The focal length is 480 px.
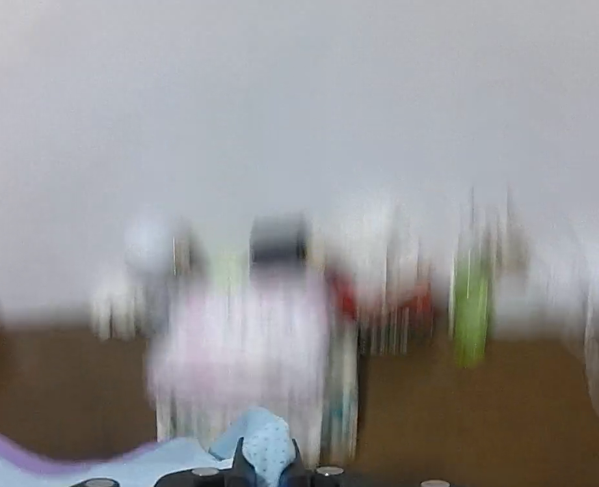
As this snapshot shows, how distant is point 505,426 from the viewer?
0.347 metres

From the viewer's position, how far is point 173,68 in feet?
1.653

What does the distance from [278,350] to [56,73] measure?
1.491ft

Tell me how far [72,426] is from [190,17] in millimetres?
452

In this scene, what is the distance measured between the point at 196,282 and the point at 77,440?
0.236m

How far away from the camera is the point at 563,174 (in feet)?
1.427

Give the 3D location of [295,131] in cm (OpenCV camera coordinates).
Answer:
(-0.3, -11.7, 50.1)

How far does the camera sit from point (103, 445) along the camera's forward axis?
417 millimetres

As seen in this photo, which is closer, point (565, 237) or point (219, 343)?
point (219, 343)

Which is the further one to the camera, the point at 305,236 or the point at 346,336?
the point at 305,236

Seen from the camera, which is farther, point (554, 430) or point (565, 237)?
point (565, 237)

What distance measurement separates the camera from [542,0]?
0.372m

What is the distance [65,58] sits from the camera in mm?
527

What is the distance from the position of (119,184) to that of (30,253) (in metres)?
0.224

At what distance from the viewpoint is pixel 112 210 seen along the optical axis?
1.978 ft

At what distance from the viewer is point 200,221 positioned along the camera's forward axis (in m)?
0.576

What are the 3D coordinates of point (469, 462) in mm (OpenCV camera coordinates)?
(131, 159, 324)

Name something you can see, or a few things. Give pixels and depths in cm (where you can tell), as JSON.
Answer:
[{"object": "light blue garment", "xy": [8, 470]}, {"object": "brown table", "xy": [60, 384], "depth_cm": 53.1}]
